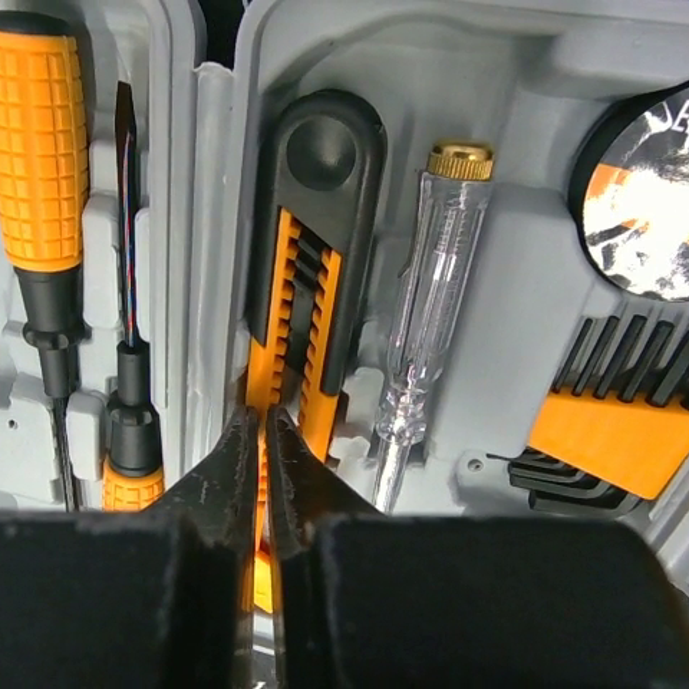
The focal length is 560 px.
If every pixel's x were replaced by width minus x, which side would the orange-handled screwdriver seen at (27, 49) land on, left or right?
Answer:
Right
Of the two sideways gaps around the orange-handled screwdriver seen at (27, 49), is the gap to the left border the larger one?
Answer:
No
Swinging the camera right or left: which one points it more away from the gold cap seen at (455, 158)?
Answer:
Left
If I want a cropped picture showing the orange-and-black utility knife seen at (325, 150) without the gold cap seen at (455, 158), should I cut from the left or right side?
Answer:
Right
